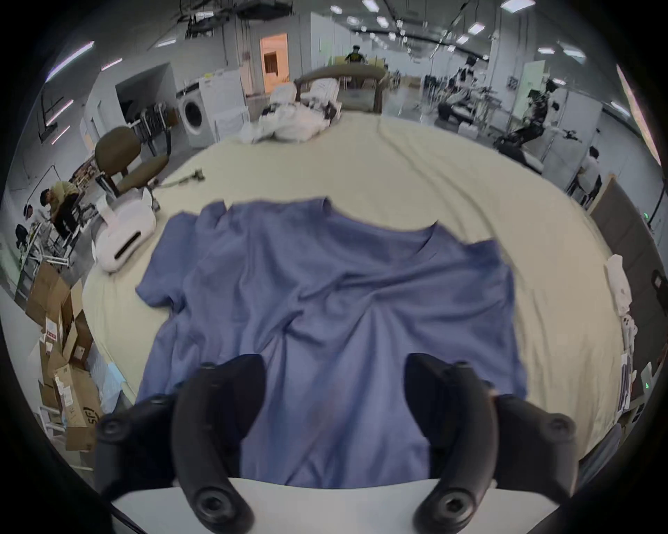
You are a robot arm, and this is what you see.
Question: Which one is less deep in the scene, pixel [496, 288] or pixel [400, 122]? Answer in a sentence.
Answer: In this photo, of pixel [496, 288] and pixel [400, 122], the one closer to the camera is pixel [496, 288].

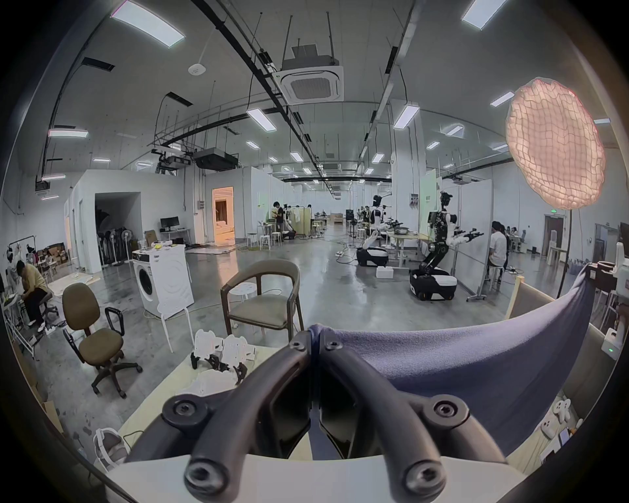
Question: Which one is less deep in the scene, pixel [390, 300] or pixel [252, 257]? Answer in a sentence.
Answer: In this photo, of pixel [390, 300] and pixel [252, 257], the one closer to the camera is pixel [390, 300].

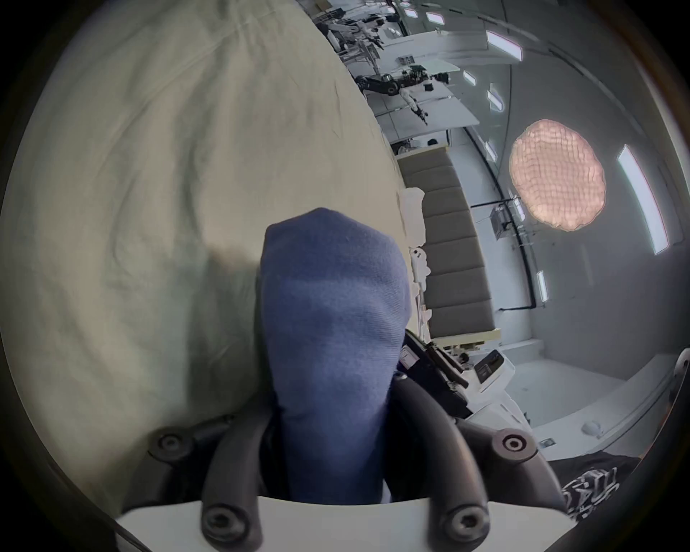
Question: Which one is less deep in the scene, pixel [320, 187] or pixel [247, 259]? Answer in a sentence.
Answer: In this photo, of pixel [320, 187] and pixel [247, 259], the one closer to the camera is pixel [247, 259].

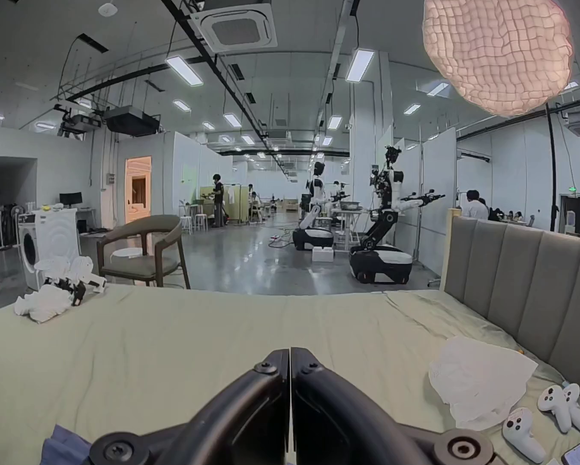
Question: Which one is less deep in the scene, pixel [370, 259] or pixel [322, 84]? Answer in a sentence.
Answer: In this photo, of pixel [370, 259] and pixel [322, 84], the one closer to the camera is pixel [370, 259].

